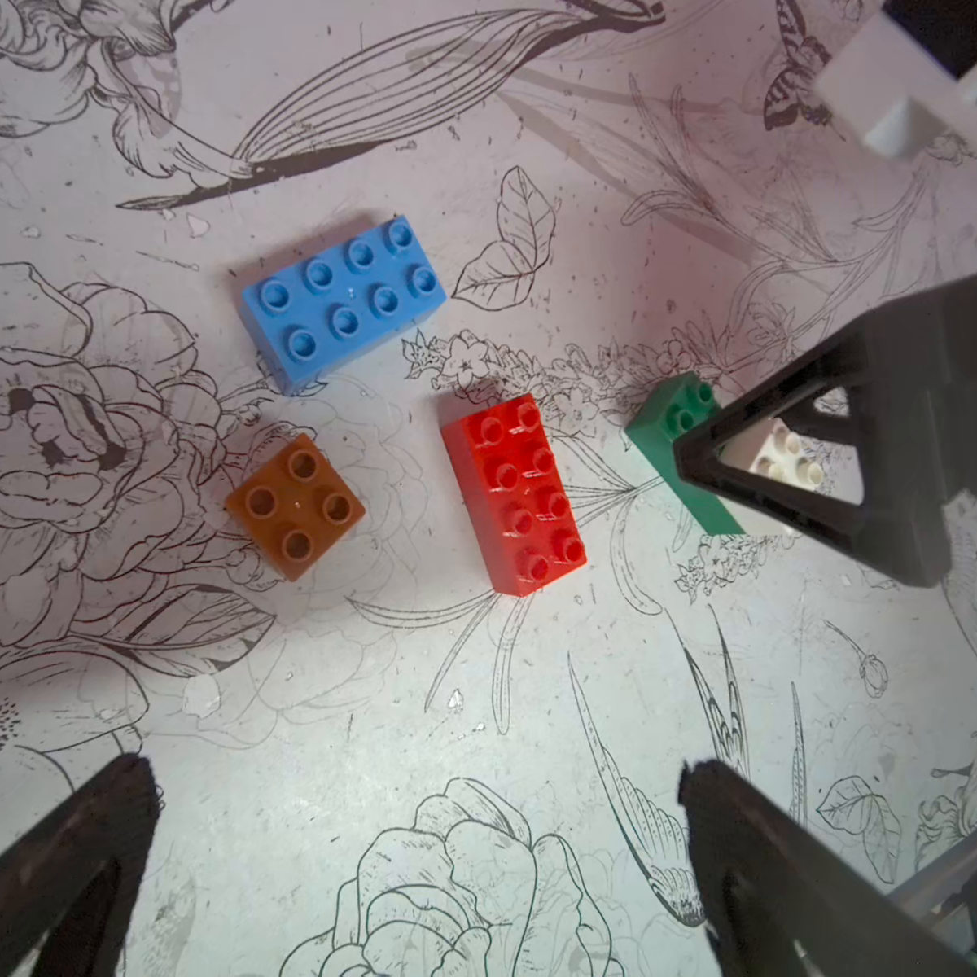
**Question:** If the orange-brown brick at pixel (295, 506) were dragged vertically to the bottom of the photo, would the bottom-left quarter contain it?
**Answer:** Yes

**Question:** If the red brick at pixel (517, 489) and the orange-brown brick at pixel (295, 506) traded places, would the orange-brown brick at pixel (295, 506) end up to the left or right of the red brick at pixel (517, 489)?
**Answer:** Right

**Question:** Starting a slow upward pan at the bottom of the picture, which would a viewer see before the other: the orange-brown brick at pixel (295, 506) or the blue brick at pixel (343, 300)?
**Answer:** The orange-brown brick

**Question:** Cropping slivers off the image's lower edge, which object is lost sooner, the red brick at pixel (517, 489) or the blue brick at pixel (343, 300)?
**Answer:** The red brick

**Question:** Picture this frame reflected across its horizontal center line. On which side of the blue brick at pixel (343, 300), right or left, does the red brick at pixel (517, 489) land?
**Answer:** Right

